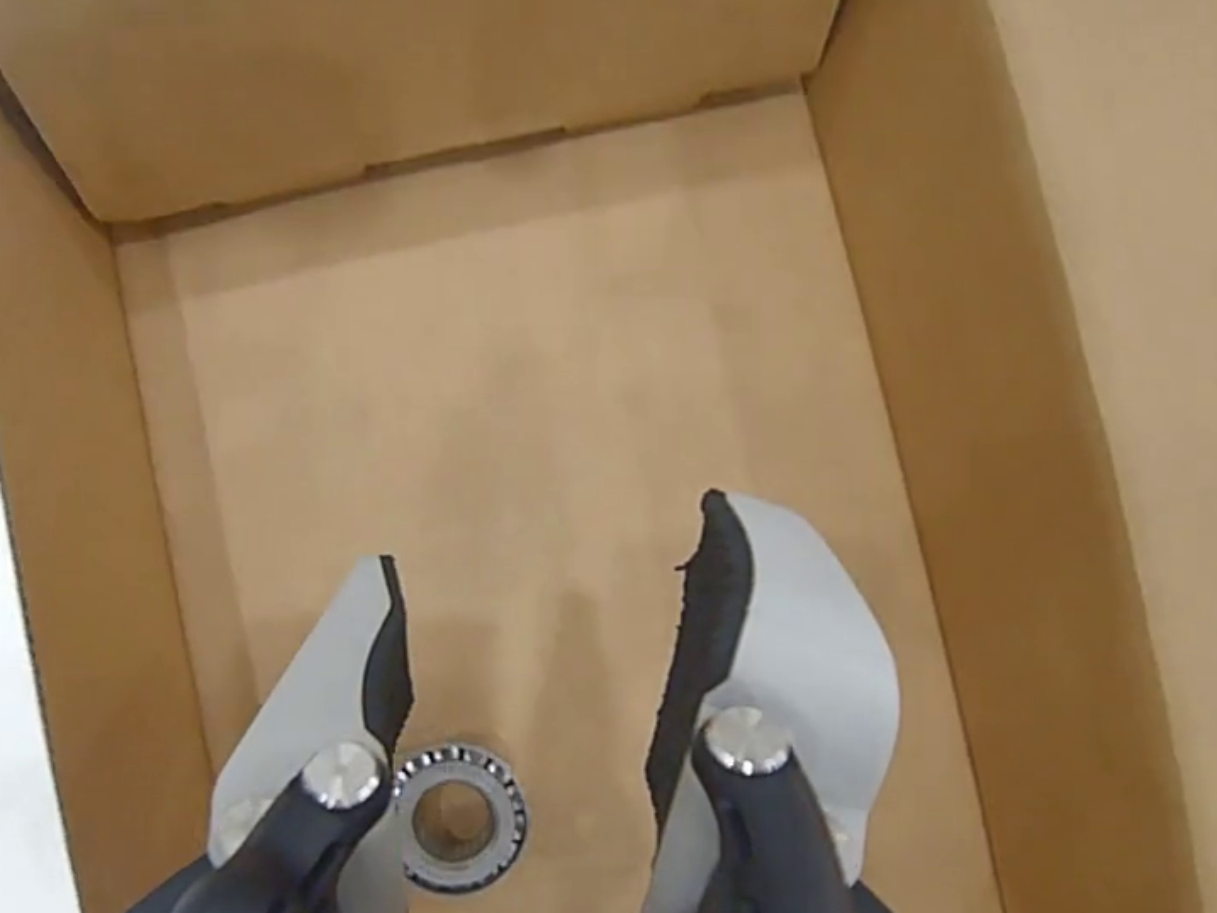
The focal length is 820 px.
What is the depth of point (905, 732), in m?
0.212
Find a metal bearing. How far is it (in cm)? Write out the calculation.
Pixel: (450, 873)
Opposite edges: (452, 741), (471, 890)
Apparent span = sqrt((471 - 452)**2 + (890 - 741)**2) = 150 px
Real span ~ 3.6 cm
Distance = focal length * real span / apparent span = 820 * 3.6 / 150 = 19.7 cm
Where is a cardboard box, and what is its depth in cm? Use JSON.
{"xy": [1136, 224], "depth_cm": 15.3}
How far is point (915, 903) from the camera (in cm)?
20.9
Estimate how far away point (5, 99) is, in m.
0.182
